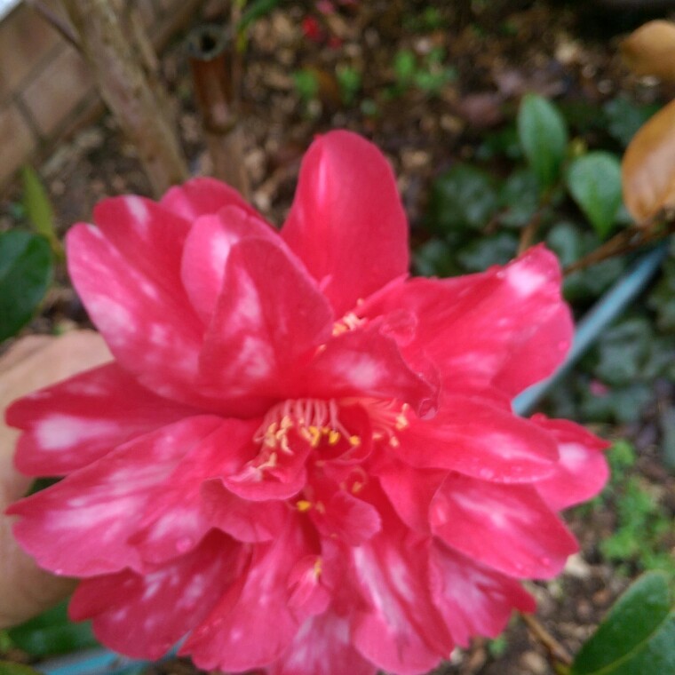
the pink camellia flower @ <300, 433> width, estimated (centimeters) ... 12
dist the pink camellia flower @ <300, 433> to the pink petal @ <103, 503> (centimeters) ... 4
